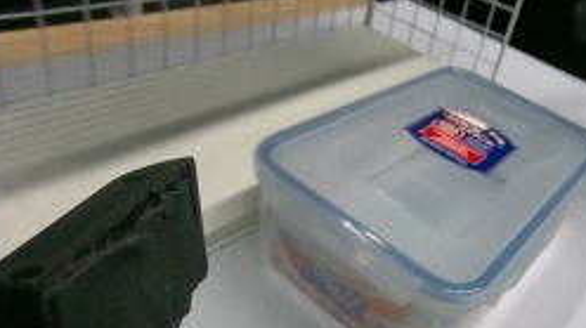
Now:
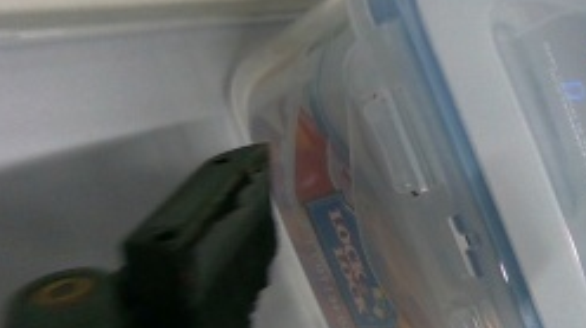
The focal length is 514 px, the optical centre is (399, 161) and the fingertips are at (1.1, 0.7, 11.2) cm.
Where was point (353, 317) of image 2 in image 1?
[354, 316]
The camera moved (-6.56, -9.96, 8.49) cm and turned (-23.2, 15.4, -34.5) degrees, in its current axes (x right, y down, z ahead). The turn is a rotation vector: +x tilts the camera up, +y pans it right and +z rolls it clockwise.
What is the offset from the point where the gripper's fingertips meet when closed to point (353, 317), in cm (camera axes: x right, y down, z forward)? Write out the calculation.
In image 1: (354, 316)
Lens distortion: small
Without the rotation = (354, 316) rotated by (23.2, -15.4, 34.5) degrees = (194, 20)
Parallax in y = 20 - 317 = -297 px
Pixels from centre = 20 - 161 = -141 px
Depth = (focal length * move down - pixels from centre * move ahead) / parallax = (514 * (-9.96) - (-141) * 8.49) / (-297) = (-5119.44 - (-1197.09)) / (-297) = -3922.35 / (-297) = 13.2 cm
Right of the camera = (x - centre x) * depth / focal length = (353 - 399) * 13.2 / 514 = -1.2 cm
Down from the camera = (y - centre y) * depth / focal length = (317 - 161) * 13.2 / 514 = 4.0 cm
Offset = (right, down, depth) - fingertips = (-1.2, 4.0, 13.2) - (1.1, 0.7, 11.2) = (-2.3, 3.3, 2.0) cm
Between the fingers? no
